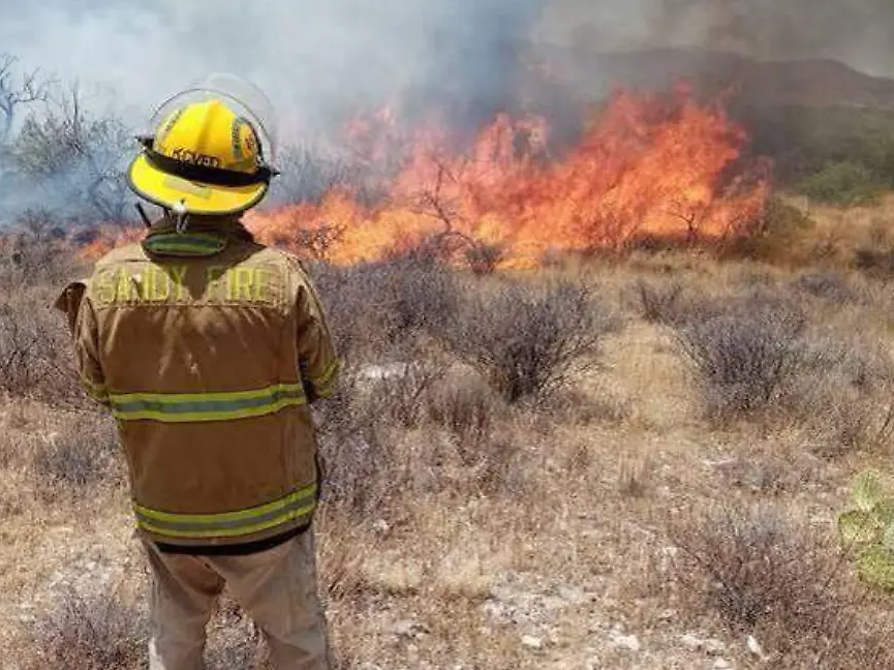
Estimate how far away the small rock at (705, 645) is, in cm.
354.5
